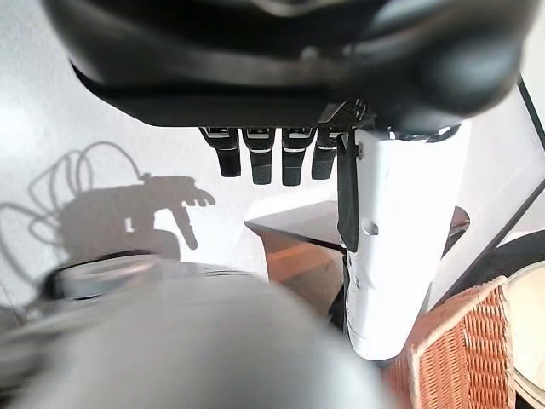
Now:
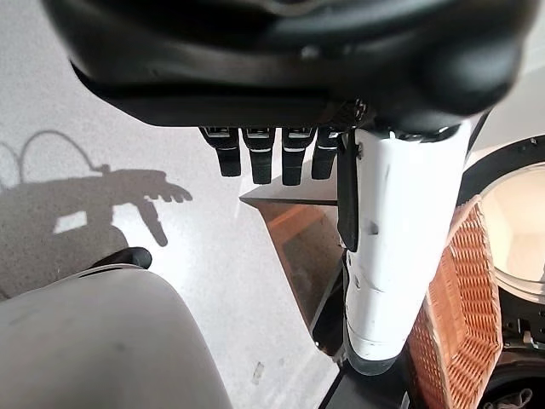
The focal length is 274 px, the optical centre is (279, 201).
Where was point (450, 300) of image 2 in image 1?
[455, 396]
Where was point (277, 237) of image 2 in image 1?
[275, 272]
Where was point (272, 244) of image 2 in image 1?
[269, 279]
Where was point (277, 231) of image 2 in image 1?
[276, 265]
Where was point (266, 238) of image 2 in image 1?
[263, 269]
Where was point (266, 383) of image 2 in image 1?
out of view
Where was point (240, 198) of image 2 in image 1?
[245, 222]
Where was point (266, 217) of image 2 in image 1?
[267, 248]
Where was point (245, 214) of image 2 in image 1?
[246, 239]
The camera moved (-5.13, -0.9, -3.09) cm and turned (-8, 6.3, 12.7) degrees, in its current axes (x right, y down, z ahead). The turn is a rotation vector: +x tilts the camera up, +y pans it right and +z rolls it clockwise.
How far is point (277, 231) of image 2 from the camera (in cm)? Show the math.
In image 1: (276, 265)
Lens distortion: small
Corrected for the turn = (276, 265) rotated by (8, -6.3, -12.7) degrees = (256, 229)
Shift in x = 256 - 277 = -21 px
Pixels from centre = 256 - 279 = -23 px
Depth = (focal length · move right - pixels from centre · move ahead) / shift = (274 · (-5.13) - (-23) · (-3.09)) / (-21) = (-1405.62 - 71.07) / (-21) = -1476.69 / (-21) = 70.3 cm
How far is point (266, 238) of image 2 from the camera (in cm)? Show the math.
In image 1: (263, 269)
Lens distortion: small
Corrected for the turn = (263, 269) rotated by (8, -6.3, -12.7) degrees = (244, 235)
Shift in x = 244 - 266 = -22 px
Pixels from centre = 244 - 279 = -35 px
Depth = (focal length · move right - pixels from centre · move ahead) / shift = (274 · (-5.13) - (-35) · (-3.09)) / (-22) = (-1405.62 - 108.15) / (-22) = -1513.77 / (-22) = 68.8 cm
